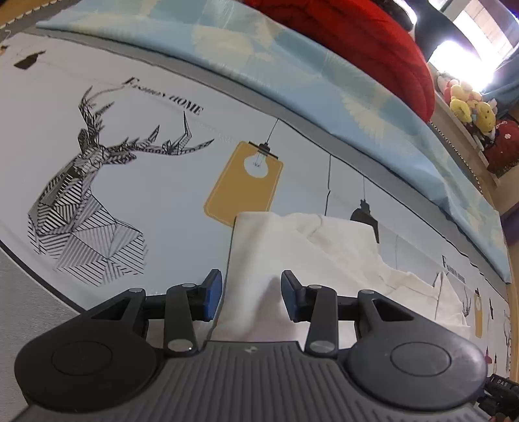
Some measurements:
Q1. Packing a shelf left to right in the order shown in the photo, does the deer drawing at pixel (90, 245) go in after or before the yellow tag at pixel (246, 185)?
A1. before

Q2. If this photo were converted to a disparity image with closer points shown lighter, which would be darker, the yellow tag at pixel (246, 185) or the deer drawing?
A2. the yellow tag

Q3. After rotating this photo by 180 degrees, is the deer drawing to the right or left of the yellow tag at pixel (246, 185)?
A3. right

